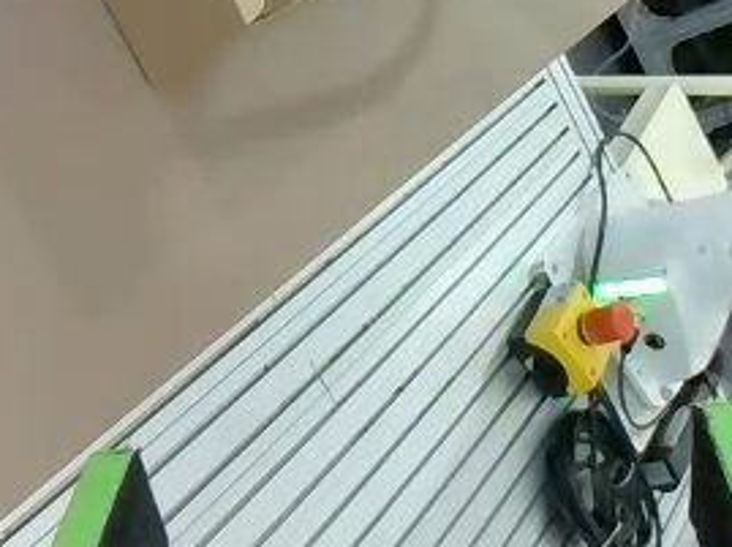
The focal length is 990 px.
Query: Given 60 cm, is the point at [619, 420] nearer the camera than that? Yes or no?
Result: No
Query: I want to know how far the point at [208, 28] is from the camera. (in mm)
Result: 466 mm
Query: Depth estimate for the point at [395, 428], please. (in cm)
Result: 78.3 cm
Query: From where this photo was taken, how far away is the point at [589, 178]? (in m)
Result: 1.057 m
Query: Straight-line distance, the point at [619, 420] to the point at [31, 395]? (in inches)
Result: 26.4 in
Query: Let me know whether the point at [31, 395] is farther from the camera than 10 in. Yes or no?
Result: Yes
